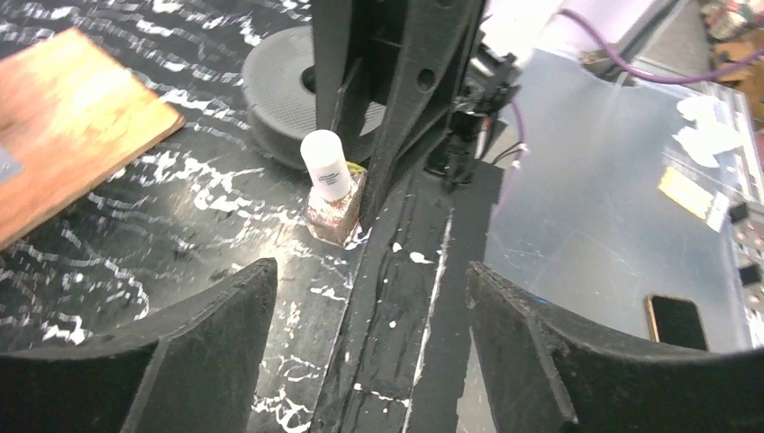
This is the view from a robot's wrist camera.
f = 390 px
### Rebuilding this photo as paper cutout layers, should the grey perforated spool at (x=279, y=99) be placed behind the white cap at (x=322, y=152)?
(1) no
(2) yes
2

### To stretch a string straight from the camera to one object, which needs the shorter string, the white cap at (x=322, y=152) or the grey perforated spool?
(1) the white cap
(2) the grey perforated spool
1

